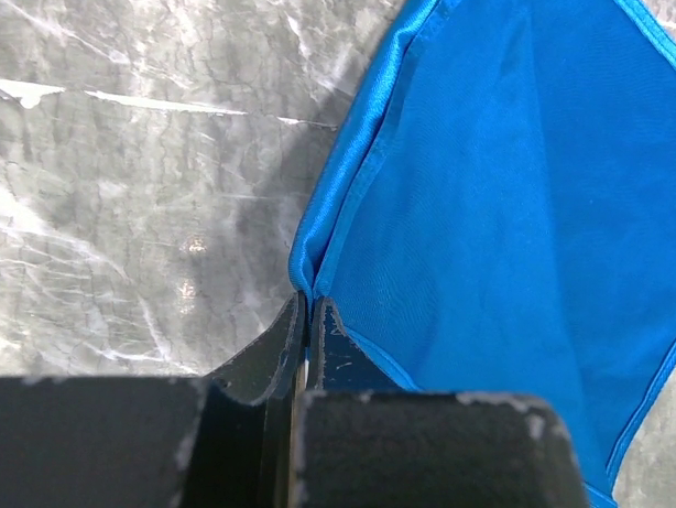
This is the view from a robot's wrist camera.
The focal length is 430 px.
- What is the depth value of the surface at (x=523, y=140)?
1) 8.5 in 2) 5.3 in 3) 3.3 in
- 1)
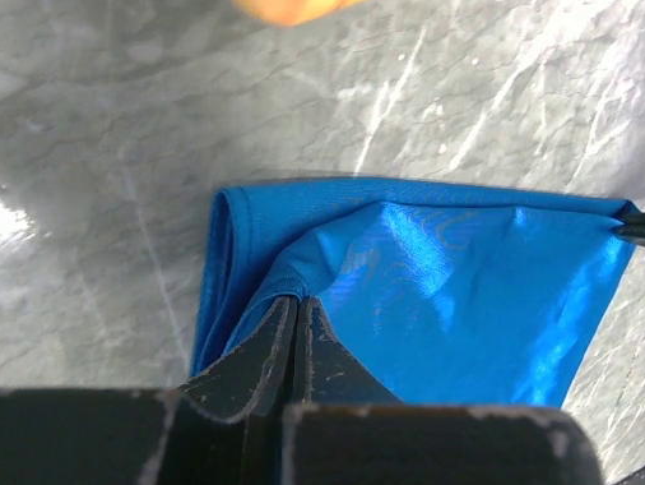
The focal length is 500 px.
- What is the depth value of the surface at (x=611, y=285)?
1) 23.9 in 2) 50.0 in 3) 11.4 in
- 3)
